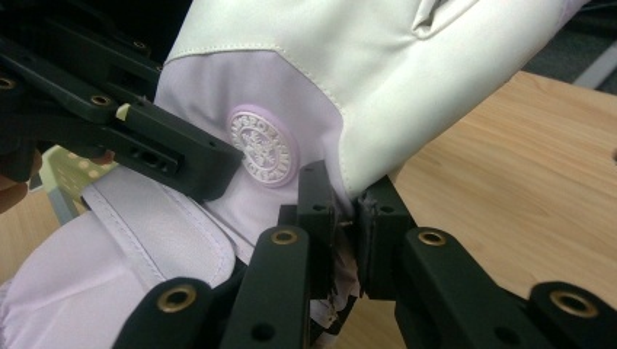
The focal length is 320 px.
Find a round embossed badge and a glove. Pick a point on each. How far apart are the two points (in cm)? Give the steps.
Round embossed badge: at (259, 135), depth ≈ 10.2 cm
Glove: at (332, 82), depth ≈ 8.9 cm
Gap in the image plane ≈ 2.6 cm
Depth gap = 10.2 - 8.9 = 1.3 cm
Total distance = sqrt(gap in the image plane^2 + depth gap^2) = sqrt(2.6^2 + 1.3^2) = 2.9 cm
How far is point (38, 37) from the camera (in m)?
0.127
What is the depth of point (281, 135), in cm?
9.8
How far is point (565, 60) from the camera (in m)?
1.299
